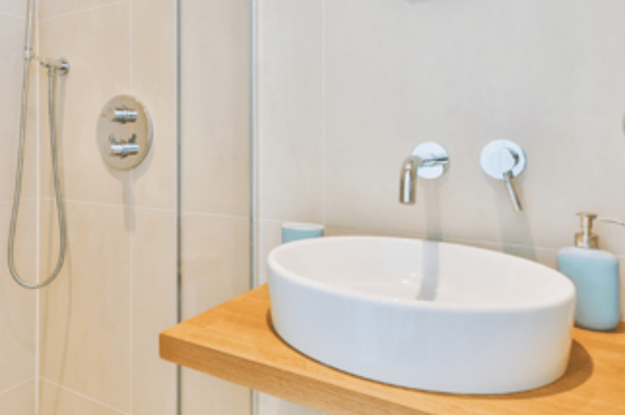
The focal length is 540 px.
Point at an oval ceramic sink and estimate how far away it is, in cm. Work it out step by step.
Location: (424, 315)
Endpoints: (268, 284), (571, 338)
Apparent size = √((571 - 268)² + (338 - 284)²) = 308 px
Physical size ≈ 37.8 cm
Distance = focal length × physical size / apparent size = 540 × 37.8 / 308 = 66.3 cm
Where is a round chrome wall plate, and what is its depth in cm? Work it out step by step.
Location: (125, 132)
Endpoints: (125, 95), (125, 169)
Apparent size = 169 - 95 = 74 px
Physical size ≈ 18.0 cm
Distance = focal length × physical size / apparent size = 540 × 18.0 / 74 = 131.4 cm
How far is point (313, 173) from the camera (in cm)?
108.2
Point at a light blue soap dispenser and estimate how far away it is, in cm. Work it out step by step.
Location: (592, 278)
Endpoints: (583, 214), (602, 330)
Apparent size = √((602 - 583)² + (330 - 214)²) = 118 px
Physical size ≈ 17.0 cm
Distance = focal length × physical size / apparent size = 540 × 17.0 / 118 = 77.8 cm
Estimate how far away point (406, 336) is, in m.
0.63
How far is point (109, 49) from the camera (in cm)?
133.4
